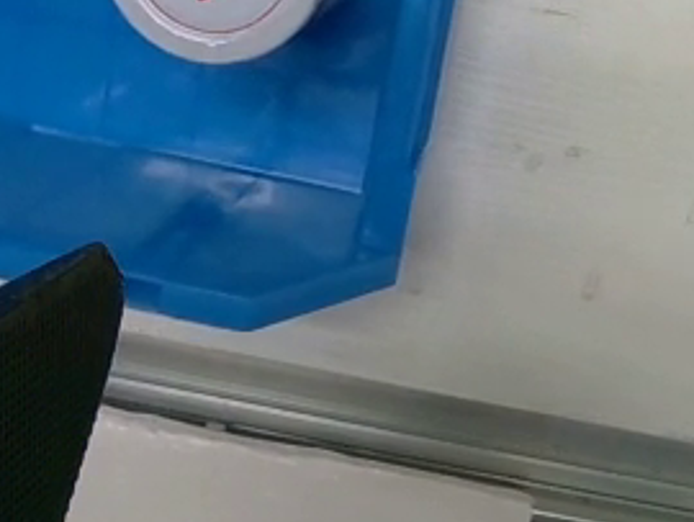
**Question:** What is the depth value of the point at (649, 183)? Reply in plain English.
**Answer:** I'd estimate 14.4 inches.

**Question:** Quick one: the point at (368, 227) nearer the lens than the point at (245, 348)? Write 1 for yes and 0 for no.
**Answer:** 1

**Question:** What is the depth value of the point at (86, 70)? Reply in plain English.
**Answer:** Approximately 15.1 inches.

